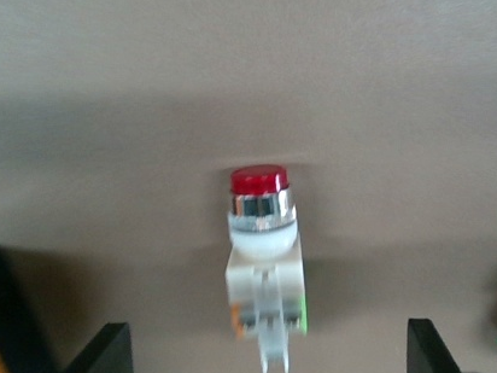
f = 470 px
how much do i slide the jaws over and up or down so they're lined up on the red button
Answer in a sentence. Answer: The offset is 0.3 centimeters left and 5.1 centimeters up.
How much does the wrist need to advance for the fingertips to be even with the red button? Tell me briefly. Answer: Close to 2.5 centimeters.
